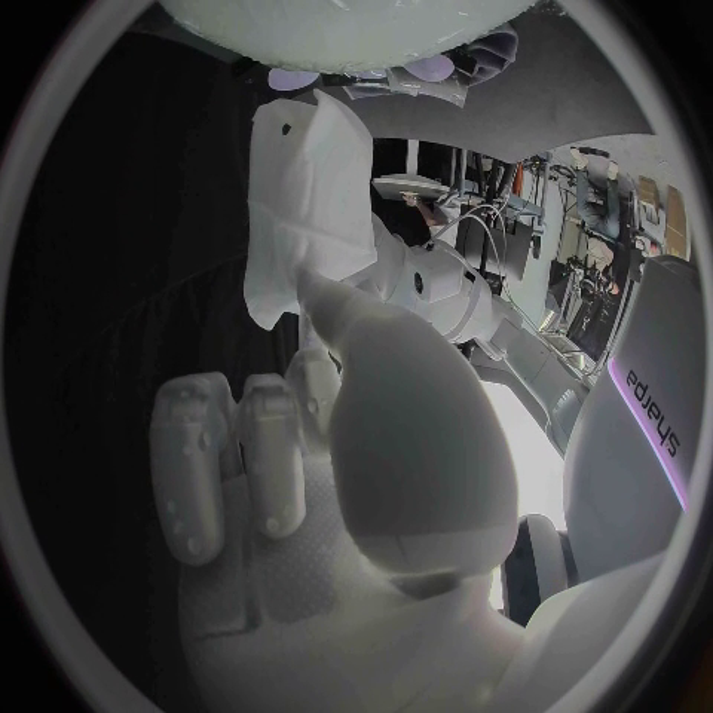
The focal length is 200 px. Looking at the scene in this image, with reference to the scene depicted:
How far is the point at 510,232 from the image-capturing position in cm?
100.6

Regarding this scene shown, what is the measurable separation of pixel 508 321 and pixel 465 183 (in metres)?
1.067

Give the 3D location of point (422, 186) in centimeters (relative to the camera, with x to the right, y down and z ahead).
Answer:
(51.2, -97.5, 118.2)

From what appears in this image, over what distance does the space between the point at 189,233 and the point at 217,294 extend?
0.192 m

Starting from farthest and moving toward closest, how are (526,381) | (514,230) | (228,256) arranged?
(514,230) > (228,256) > (526,381)

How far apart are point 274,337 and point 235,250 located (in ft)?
1.408

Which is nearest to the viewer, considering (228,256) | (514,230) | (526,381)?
(526,381)

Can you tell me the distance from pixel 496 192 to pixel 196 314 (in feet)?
3.471

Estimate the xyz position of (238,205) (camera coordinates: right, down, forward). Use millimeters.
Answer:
(-394, -423, 560)

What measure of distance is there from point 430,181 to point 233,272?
4.370 feet

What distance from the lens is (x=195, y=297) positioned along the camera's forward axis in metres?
0.476

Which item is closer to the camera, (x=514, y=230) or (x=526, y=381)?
(x=526, y=381)

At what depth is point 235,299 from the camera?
65.6cm

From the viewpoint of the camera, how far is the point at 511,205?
0.924m

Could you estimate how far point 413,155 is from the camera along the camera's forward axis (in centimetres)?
115.6

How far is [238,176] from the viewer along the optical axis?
0.514m

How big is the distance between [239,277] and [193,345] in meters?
0.271

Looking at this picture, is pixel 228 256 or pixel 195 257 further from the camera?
pixel 228 256

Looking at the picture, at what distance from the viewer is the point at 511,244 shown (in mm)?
1023

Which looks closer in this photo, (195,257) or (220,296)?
(195,257)

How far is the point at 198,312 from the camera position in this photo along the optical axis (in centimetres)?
49.6

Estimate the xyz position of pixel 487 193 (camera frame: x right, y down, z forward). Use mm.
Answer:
(504, -480, 541)

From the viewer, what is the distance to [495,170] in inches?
19.98
